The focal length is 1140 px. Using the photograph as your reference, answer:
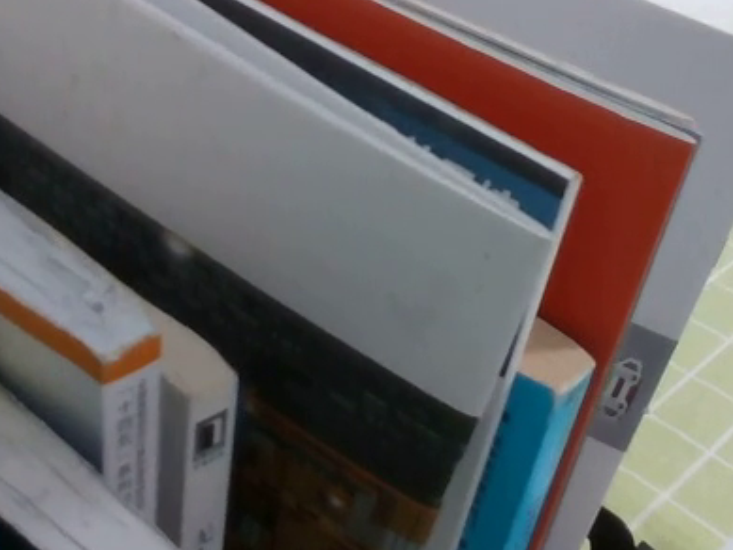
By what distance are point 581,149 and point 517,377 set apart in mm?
54

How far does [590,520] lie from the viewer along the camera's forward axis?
0.38 meters

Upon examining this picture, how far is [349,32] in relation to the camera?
283 millimetres

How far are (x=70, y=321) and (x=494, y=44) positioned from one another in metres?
0.12

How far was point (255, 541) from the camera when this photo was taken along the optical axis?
0.29 metres

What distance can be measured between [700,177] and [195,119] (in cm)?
17.5

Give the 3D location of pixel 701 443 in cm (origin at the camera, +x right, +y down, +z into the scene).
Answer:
(17.6, 8.9, 59.3)

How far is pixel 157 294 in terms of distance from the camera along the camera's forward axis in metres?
0.28

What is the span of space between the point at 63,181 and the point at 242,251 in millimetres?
55

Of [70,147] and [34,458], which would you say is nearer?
[34,458]

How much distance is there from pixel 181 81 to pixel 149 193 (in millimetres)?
31

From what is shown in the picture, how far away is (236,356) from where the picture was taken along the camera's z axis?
268 mm

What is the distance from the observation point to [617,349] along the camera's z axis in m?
0.28

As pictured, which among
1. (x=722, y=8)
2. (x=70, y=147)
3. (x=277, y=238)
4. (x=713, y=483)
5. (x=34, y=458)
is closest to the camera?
(x=34, y=458)

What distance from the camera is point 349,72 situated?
0.26 m

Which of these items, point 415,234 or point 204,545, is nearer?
point 415,234

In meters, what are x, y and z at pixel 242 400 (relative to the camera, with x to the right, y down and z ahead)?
(-0.029, 0.029, 0.273)

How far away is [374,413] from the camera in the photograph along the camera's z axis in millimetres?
251

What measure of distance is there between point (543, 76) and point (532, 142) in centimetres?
1.5

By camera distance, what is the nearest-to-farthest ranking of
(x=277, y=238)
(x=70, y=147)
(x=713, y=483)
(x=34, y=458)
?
(x=34, y=458) → (x=277, y=238) → (x=70, y=147) → (x=713, y=483)

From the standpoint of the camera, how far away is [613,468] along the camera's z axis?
0.38 m

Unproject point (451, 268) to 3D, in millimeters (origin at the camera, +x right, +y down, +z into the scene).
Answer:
(16, -1, 222)

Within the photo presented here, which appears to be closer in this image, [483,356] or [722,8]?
[483,356]
